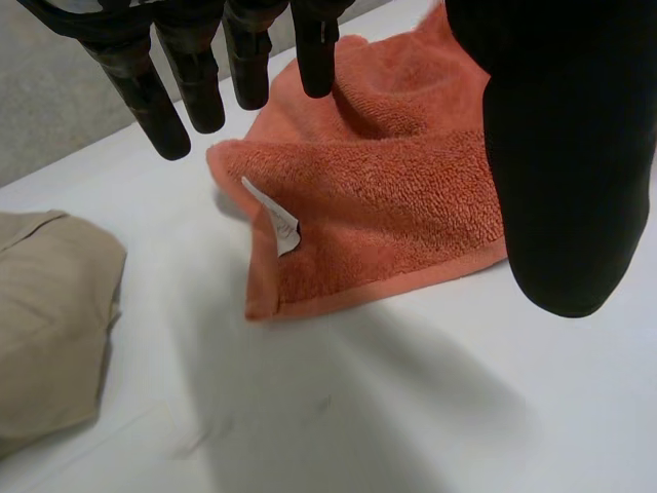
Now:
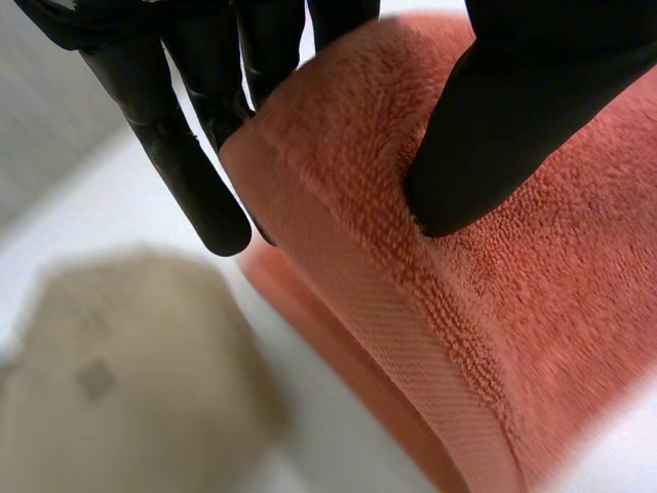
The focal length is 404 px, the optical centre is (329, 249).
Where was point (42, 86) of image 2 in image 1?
[52, 71]
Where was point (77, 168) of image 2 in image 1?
[66, 154]
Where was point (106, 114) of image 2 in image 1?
[108, 110]
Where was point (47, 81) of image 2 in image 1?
[58, 68]
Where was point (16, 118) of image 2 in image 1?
[19, 94]
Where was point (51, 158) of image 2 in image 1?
[44, 138]
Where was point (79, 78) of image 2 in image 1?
[89, 72]
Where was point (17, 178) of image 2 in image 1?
[6, 149]
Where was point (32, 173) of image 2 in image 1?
[22, 148]
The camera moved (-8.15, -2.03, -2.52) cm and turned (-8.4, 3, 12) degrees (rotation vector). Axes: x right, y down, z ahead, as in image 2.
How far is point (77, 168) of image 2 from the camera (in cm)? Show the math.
Same point in image 1: (66, 154)
Lens distortion: small
With the camera's turn undone = (66, 154) rotated by (8.4, -3, -12) degrees = (2, 149)
Parallax in x = 2 - 77 = -75 px
Pixels from centre = 2 - 329 = -327 px
Depth = (focal length × move right - pixels from centre × move ahead) / parallax = (404 × (-8.15) - (-327) × (-2.52)) / (-75) = (-3292.6 - 824.04) / (-75) = -4116.64 / (-75) = 54.9 cm
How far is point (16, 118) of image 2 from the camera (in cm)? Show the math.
Same point in image 1: (19, 94)
Lens distortion: small
With the camera's turn undone = (19, 94) rotated by (8.4, -3, -12) degrees = (-72, 93)
Parallax in x = -72 - 16 = -88 px
Pixels from centre = -72 - 329 = -401 px
Depth = (focal length × move right - pixels from centre × move ahead) / parallax = (404 × (-8.15) - (-401) × (-2.52)) / (-88) = (-3292.6 - 1010.52) / (-88) = -4303.12 / (-88) = 48.9 cm
